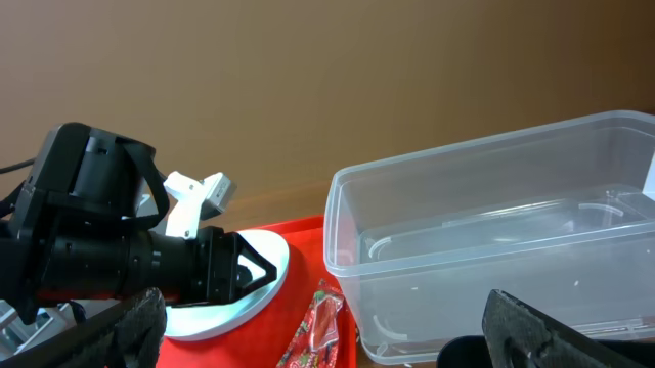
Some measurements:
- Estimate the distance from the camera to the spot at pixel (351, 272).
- 242 millimeters
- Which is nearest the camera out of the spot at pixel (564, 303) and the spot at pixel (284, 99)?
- the spot at pixel (564, 303)
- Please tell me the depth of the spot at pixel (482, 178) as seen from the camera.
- 374 millimeters
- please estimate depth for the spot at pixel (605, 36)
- 501 millimeters
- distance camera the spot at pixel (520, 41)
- 513 millimeters
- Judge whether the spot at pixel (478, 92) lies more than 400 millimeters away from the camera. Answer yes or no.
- yes
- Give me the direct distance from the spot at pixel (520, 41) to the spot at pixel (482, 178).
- 287 millimeters
